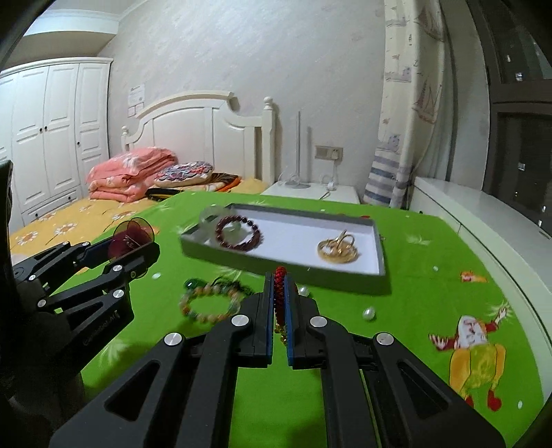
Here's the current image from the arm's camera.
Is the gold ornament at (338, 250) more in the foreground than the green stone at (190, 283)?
no
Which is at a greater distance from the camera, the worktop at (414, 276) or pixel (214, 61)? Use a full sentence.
Between pixel (214, 61) and the worktop at (414, 276), the one that lies farther from the camera is pixel (214, 61).
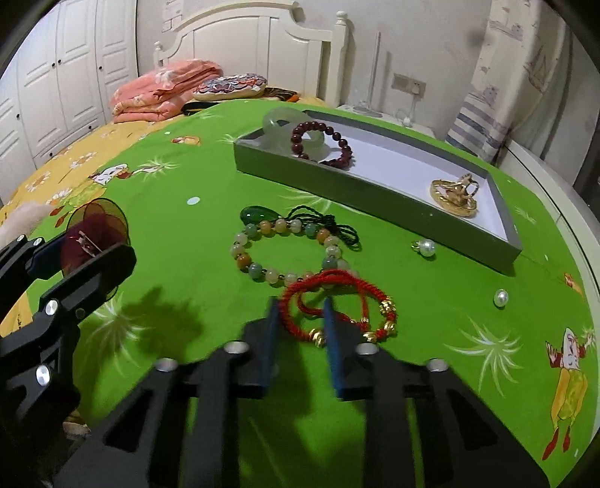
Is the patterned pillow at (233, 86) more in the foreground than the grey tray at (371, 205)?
no
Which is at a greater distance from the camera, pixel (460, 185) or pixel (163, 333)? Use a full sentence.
Between pixel (163, 333) and pixel (460, 185), the one that lies farther from the camera is pixel (460, 185).
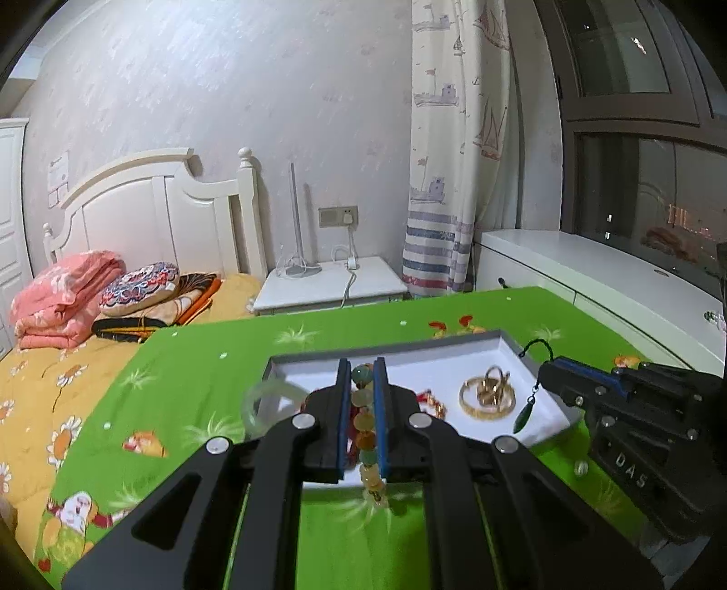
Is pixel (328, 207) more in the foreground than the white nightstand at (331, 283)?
no
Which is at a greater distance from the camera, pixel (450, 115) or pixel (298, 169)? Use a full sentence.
Between pixel (298, 169) and pixel (450, 115), the one that lies farther from the camera is pixel (298, 169).
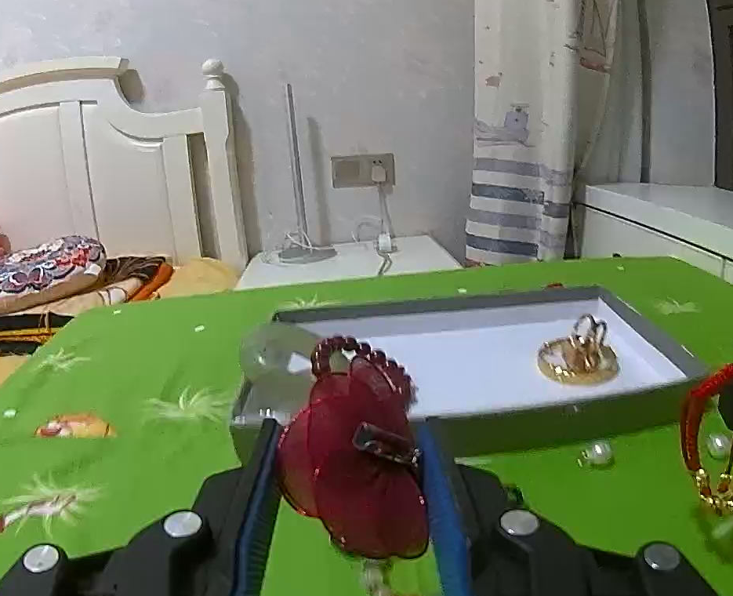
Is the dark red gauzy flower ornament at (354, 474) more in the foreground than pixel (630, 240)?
yes
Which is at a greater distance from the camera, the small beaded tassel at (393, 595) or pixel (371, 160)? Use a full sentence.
Between pixel (371, 160) and the small beaded tassel at (393, 595), the one that lies farther from the camera is pixel (371, 160).
